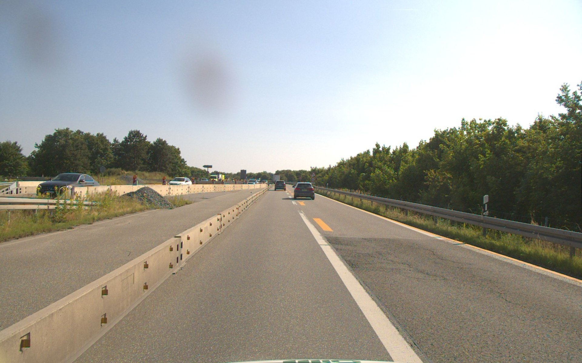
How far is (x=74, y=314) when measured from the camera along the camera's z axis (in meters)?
3.89

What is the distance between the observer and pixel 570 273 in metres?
9.21

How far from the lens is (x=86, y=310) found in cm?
423

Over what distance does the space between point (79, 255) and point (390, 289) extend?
20.1 feet

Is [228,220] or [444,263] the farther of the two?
[228,220]

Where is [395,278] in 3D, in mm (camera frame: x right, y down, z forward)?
(1607, 1538, 7880)

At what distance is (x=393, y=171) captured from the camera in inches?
1767

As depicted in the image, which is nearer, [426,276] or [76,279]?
[76,279]

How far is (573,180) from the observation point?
17564mm

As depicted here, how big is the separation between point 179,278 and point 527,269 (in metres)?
6.54

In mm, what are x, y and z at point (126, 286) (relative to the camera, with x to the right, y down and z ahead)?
(-1857, 1132, 5366)

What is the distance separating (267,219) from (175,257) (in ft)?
38.9

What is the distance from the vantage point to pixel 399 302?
6174 mm

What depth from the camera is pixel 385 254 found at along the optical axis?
10.7m

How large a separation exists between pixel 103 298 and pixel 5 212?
9782mm

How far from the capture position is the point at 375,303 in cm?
606

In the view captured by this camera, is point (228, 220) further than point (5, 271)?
Yes

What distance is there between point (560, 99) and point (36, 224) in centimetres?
1785

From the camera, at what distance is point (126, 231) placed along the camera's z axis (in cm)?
1405

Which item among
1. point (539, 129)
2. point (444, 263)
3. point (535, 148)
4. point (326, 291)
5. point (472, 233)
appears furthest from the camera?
point (539, 129)

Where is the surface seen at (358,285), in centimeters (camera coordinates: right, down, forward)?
(91, 149, 716)

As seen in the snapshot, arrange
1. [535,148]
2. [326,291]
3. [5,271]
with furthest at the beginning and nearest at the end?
1. [535,148]
2. [5,271]
3. [326,291]

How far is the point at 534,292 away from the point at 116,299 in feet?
19.3
